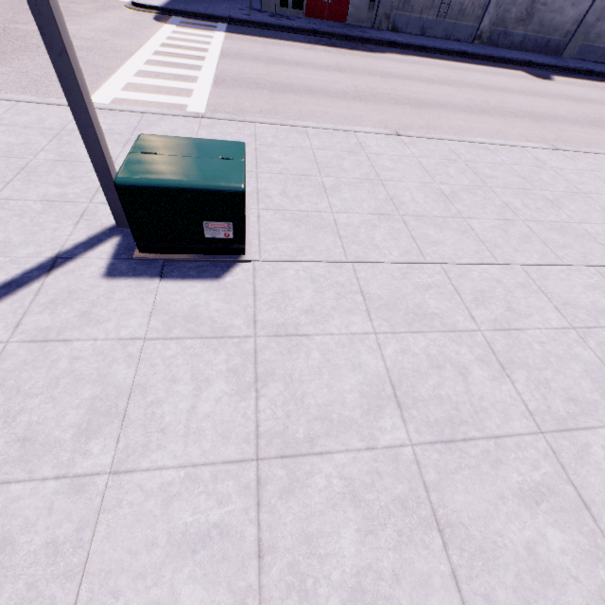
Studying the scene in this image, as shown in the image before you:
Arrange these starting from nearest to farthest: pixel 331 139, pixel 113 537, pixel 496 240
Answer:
1. pixel 113 537
2. pixel 496 240
3. pixel 331 139

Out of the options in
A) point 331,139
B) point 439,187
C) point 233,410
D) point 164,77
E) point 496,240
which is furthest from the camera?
point 164,77

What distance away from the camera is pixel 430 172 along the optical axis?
265 inches

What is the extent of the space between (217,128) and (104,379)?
622cm

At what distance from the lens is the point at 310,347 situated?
336cm

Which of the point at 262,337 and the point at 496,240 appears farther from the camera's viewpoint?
the point at 496,240

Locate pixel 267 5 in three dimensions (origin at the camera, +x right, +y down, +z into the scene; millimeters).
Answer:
(-2308, -19887, 20234)

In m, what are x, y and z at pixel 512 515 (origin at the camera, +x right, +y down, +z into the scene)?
(1.75, 1.77, 2.52)

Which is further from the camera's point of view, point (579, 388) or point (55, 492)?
point (579, 388)

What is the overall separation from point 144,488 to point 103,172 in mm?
3485

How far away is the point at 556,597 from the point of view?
7.23ft

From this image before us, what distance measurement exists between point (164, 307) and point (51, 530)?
2.06 m

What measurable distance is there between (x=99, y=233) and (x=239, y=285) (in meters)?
2.12

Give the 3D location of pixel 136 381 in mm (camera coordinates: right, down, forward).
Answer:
(-1574, 749, 2869)

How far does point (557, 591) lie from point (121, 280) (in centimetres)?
491

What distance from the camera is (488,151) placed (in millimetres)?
8055

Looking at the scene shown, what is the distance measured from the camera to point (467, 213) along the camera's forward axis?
5.74 m

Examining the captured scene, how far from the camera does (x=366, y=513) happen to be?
2.40 metres

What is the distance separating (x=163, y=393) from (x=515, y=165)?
9281mm

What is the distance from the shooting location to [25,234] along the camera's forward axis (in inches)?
155

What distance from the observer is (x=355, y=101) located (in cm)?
1045

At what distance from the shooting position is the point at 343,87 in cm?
1144
